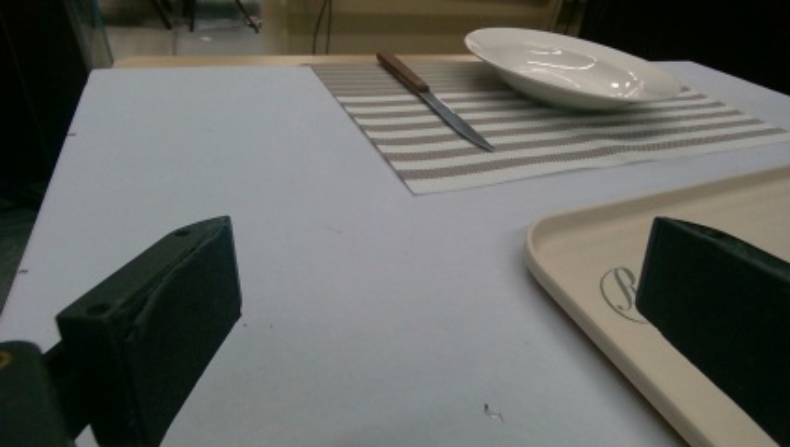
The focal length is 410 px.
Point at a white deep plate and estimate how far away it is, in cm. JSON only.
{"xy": [567, 69], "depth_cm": 46.5}
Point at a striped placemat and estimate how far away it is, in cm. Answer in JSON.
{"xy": [546, 140], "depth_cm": 32.9}
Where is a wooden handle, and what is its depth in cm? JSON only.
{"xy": [390, 62], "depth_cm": 41.1}
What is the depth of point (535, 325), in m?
0.17
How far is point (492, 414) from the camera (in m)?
0.14
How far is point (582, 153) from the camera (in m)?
0.32
